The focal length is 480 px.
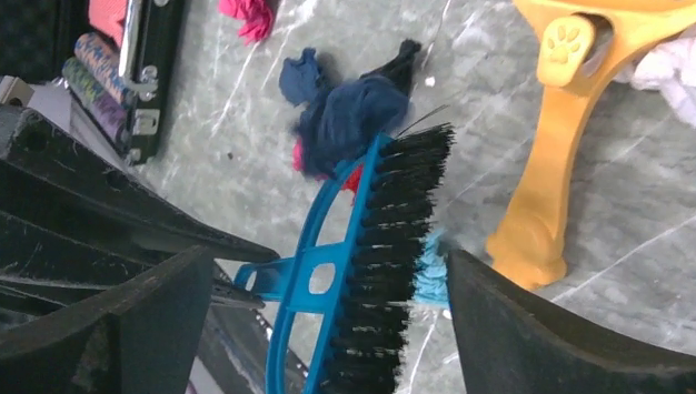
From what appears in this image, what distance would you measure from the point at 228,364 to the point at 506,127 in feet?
1.198

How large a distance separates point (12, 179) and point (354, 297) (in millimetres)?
130

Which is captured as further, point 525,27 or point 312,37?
point 312,37

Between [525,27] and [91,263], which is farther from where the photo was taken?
[525,27]

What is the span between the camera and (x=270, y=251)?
0.224 metres

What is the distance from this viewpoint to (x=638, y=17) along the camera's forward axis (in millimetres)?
186

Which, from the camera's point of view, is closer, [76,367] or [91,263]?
[76,367]

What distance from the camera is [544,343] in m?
0.076

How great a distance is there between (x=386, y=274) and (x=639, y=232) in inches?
5.49

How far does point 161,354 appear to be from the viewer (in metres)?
0.109

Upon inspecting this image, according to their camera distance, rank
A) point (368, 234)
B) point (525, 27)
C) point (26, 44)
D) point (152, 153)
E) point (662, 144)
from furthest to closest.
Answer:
point (26, 44) → point (152, 153) → point (525, 27) → point (662, 144) → point (368, 234)

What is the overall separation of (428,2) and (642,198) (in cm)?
15.6

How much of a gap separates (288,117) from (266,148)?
4.0 centimetres

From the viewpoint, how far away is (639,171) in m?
0.218

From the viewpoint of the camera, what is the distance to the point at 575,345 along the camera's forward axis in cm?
7.4

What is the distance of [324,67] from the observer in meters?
0.346

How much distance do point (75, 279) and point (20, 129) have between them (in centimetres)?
5.6

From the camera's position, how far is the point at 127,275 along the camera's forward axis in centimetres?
18.9

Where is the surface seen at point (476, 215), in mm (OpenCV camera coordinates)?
(74, 11, 278)

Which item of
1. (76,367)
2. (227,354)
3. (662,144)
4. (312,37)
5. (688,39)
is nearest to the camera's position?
(76,367)

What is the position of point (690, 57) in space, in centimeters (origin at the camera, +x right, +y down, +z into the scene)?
(13.2, -5.4, 18.4)

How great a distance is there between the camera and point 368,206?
6.62 inches

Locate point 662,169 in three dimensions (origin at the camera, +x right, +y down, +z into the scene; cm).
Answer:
(13.8, -1.2, 21.2)
